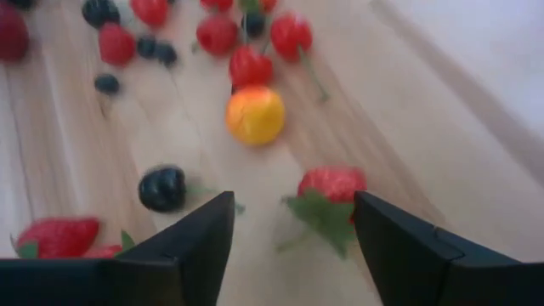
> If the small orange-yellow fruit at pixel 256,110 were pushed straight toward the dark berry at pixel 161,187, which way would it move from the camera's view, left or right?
left
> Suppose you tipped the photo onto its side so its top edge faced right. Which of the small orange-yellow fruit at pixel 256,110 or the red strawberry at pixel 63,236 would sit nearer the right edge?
the small orange-yellow fruit
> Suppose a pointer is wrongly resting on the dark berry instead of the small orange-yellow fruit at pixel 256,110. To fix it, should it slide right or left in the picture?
right
